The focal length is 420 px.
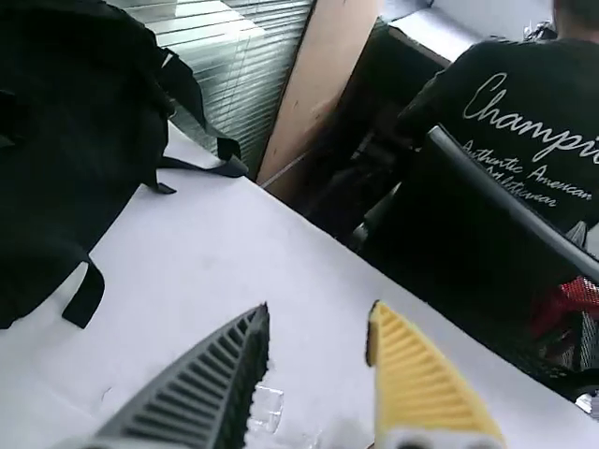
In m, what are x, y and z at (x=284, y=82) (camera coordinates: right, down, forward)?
(-0.043, -0.371, 1.094)

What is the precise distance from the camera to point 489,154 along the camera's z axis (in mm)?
706

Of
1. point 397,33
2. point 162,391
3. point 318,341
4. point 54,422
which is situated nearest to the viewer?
point 162,391

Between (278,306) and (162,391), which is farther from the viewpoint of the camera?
(278,306)

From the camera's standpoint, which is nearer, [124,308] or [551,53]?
[124,308]

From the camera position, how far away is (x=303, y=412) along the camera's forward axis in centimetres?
42.1

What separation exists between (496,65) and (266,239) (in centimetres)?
45.2

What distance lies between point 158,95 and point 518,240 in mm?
534

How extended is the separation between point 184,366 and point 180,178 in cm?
50.7

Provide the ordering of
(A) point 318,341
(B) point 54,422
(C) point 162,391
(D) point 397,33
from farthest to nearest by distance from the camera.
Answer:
(D) point 397,33
(A) point 318,341
(B) point 54,422
(C) point 162,391

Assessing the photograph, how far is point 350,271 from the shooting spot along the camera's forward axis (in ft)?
1.883

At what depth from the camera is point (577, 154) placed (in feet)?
2.160

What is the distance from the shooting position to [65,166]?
437mm

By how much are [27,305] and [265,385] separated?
23.4 cm

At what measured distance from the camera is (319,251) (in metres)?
0.580

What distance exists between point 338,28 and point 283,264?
850 millimetres

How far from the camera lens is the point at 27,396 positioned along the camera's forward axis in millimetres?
350

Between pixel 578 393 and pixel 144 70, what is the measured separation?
27.55 inches

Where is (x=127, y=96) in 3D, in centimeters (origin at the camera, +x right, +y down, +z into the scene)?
(-20.2, -15.1, 49.6)

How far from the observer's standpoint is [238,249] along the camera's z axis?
0.529 m

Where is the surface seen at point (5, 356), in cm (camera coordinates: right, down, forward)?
(-25.4, 11.2, 36.3)

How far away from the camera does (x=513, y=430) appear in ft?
1.623

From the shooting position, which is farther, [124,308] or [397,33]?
[397,33]
